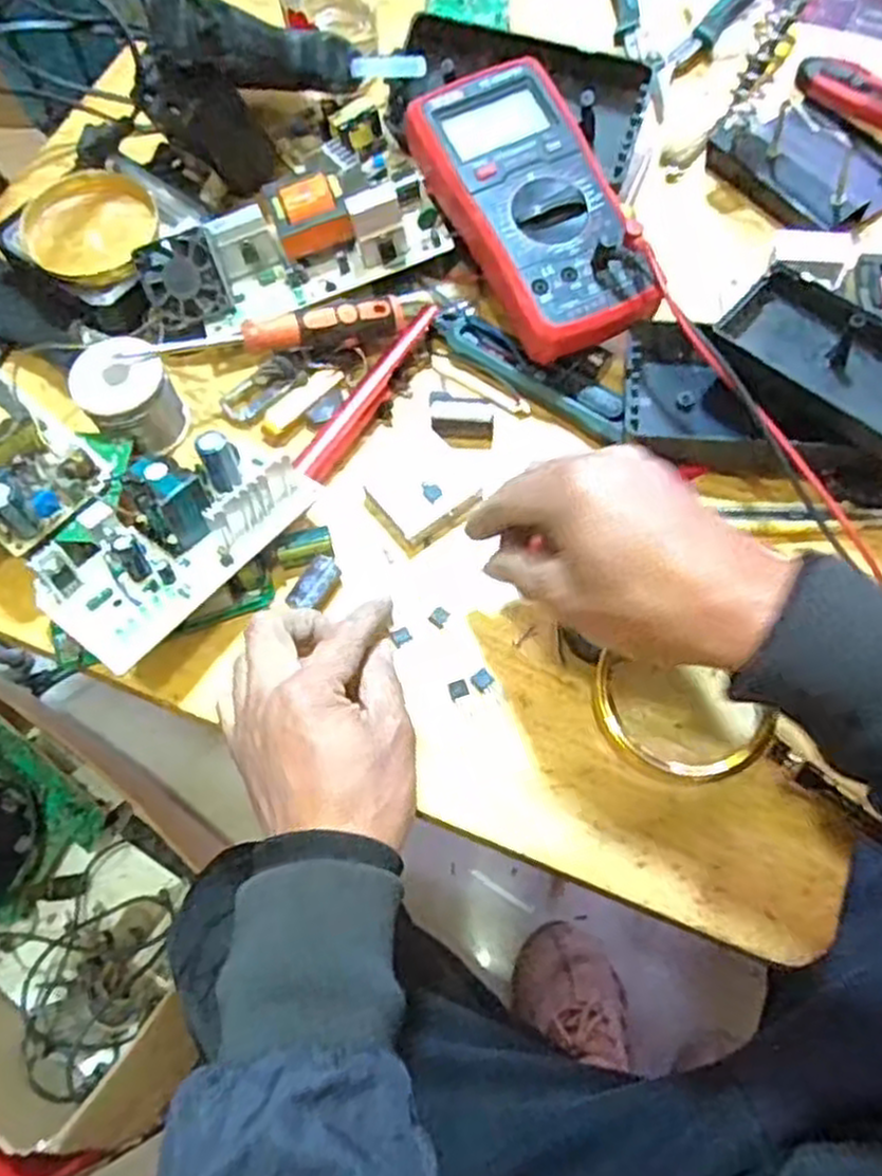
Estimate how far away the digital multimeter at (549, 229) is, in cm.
49.7
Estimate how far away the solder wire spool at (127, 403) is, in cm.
49.8
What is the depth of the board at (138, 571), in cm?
43.7
